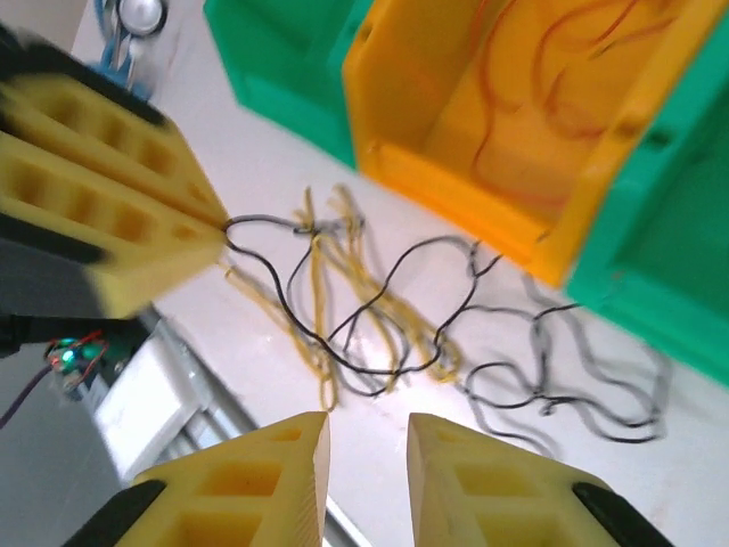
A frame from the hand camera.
Query: Find the distance between point 172,235 and the camera.
A) 21.5 inches
B) 10.2 inches
C) 4.9 inches
Result: C) 4.9 inches
Query: Find the distance between point 584,221 and the camera.
A) 6.1 inches
B) 2.3 inches
C) 3.7 inches
D) 1.4 inches
Result: A) 6.1 inches
Query: Find the distance between point 588,278 and the camera.
A) 14.5 inches
B) 6.7 inches
Result: B) 6.7 inches
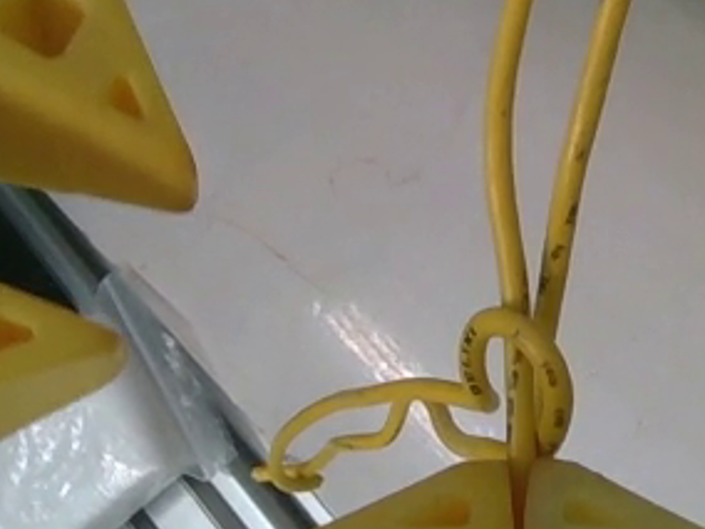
Query: Find the distance between point 323,75 and the camera.
A) 14.4 inches
B) 9.2 inches
Result: A) 14.4 inches
Query: Find the distance between point 681,125 and the camera.
A) 11.8 inches
B) 18.8 inches
C) 48.0 inches
D) 30.1 inches
Result: A) 11.8 inches
Query: Find the distance between point 244,306 and the camera.
A) 65.6 inches
B) 137.4 inches
C) 14.9 inches
D) 31.3 inches
Result: C) 14.9 inches
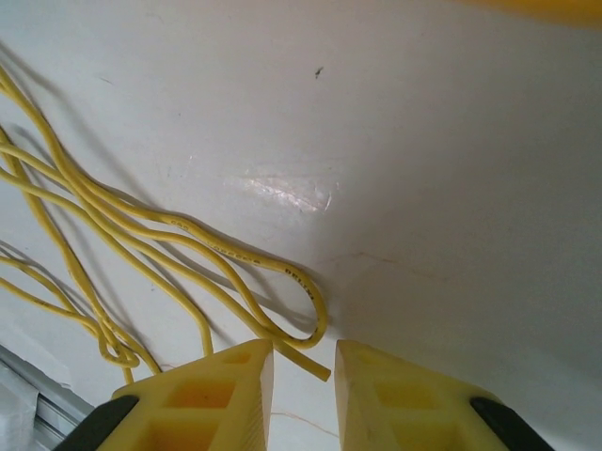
Query: Find the distance between point 71,116 and the camera.
A) 4.3 inches
B) 6.7 inches
Result: A) 4.3 inches
Query: Find the distance between point 50,431 and the camera.
A) 4.5 inches
B) 9.4 inches
Result: B) 9.4 inches
Query: Find the distance between point 100,232 and the camera.
A) 7.7 inches
B) 3.0 inches
C) 1.9 inches
D) 4.8 inches
Result: D) 4.8 inches
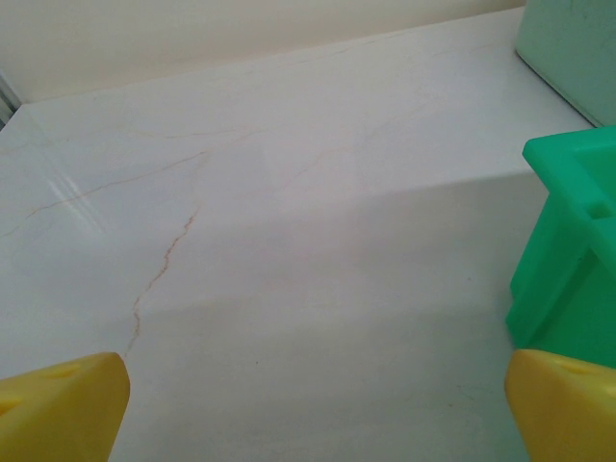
Query: Find the distance between point 370,161 and the camera.
A) 17.8 inches
B) 5.5 inches
C) 9.9 inches
D) 3.1 inches
Result: C) 9.9 inches
Query: Find the distance between point 105,350 and the camera.
A) 3.8 inches
B) 7.2 inches
Result: B) 7.2 inches
Query: Find the distance between point 449,218 and the camera.
A) 11.8 inches
B) 8.2 inches
Result: B) 8.2 inches
